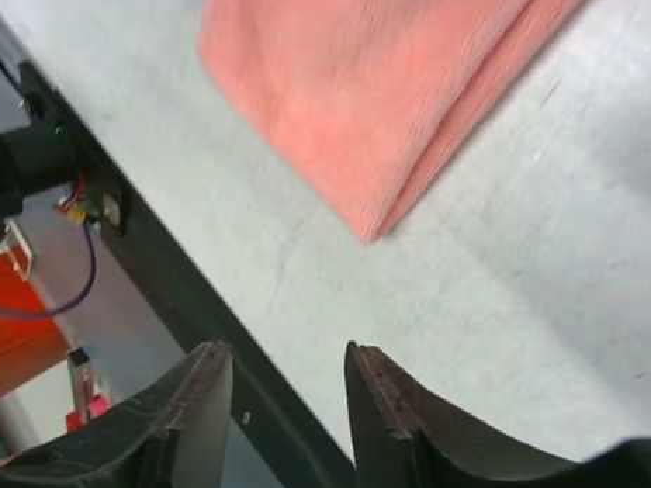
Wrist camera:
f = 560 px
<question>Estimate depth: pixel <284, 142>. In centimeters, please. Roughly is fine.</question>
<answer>28</answer>
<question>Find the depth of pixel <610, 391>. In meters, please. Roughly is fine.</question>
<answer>0.21</answer>
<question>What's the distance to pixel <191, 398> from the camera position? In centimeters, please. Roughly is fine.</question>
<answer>10</answer>
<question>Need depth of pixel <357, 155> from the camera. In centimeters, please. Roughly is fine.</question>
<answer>24</answer>
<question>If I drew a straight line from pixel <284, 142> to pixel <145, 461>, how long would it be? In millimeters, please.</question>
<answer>222</answer>
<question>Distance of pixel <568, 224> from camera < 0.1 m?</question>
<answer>nope</answer>
